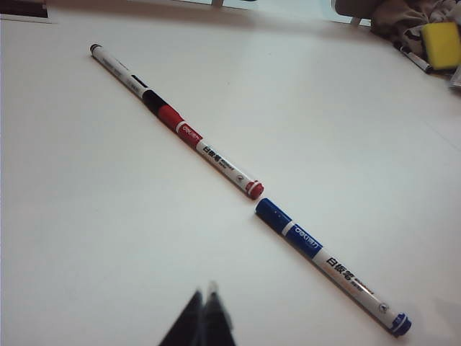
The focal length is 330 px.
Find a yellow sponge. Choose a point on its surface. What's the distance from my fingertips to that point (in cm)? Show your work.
Where the fingertips would meet: pixel (204, 305), depth ≈ 9.5 cm
Yellow sponge: pixel (441, 36), depth ≈ 72.9 cm
Ahead = object depth - fingertip depth = 72.9 - 9.5 = 63.4 cm
Right of the fingertips ≈ 46.4 cm
Down from the fingertips ≈ -34.4 cm
Total distance = √(ahead² + right² + down²) = √(63.4² + 46.4² + (-34.4)²) = 85.8 cm
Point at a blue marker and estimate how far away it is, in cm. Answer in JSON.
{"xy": [397, 324], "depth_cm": 23.5}
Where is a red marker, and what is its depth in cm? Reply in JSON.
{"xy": [159, 107], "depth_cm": 35.2}
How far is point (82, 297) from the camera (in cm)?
20.3
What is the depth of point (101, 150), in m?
0.298
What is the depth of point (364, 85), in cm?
58.0
